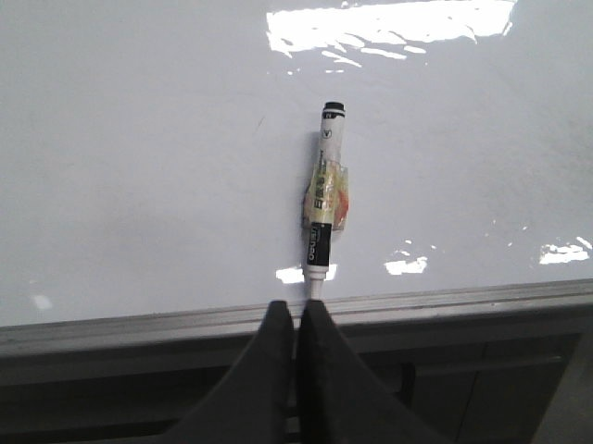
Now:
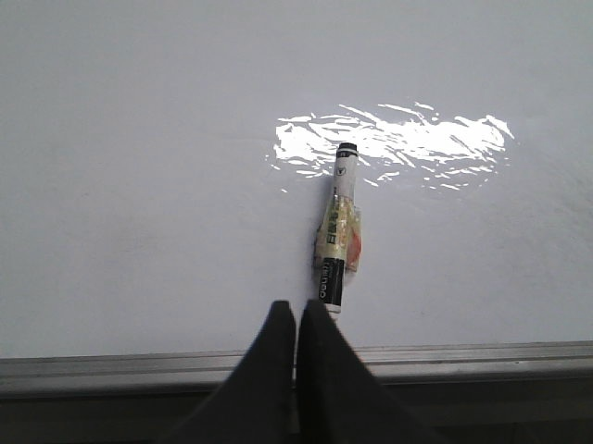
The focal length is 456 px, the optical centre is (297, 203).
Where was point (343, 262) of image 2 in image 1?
[330, 225]
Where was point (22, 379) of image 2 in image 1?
[39, 343]
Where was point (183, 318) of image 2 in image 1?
[182, 280]
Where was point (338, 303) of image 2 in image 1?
[326, 264]
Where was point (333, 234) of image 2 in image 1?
[320, 199]
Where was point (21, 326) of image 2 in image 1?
[31, 295]
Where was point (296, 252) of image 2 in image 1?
[285, 211]
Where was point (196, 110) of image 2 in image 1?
[176, 65]
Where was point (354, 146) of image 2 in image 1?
[340, 106]
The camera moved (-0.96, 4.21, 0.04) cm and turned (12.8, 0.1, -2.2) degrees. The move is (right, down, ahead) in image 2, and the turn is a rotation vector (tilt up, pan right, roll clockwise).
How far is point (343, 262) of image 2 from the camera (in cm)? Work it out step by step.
In image 1: (330, 225)
Lens distortion: small
Corrected for the turn = (330, 225) rotated by (-12.8, -0.1, 2.2) degrees = (327, 331)
Disparity in y = 331 − 262 = 69 px
Pixels from centre = 331 − 203 = 128 px
Depth = (focal length × move down − pixels from centre × move ahead) / disparity = (456 × 4.21 − 128 × 0.04) / 69 = (1919.76 − 5.12) / 69 = 1914.64 / 69 = 27.7 cm
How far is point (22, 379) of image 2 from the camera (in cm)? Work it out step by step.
In image 1: (39, 343)
Lens distortion: small
Corrected for the turn = (39, 343) rotated by (-12.8, -0.1, 2.2) degrees = (4, 453)
Disparity in y = 453 − 379 = 74 px
Pixels from centre = 453 − 203 = 250 px
Depth = (focal length × move down − pixels from centre × move ahead) / disparity = (456 × 4.21 − 250 × 0.04) / 74 = (1919.76 − 10) / 74 = 1909.76 / 74 = 25.8 cm
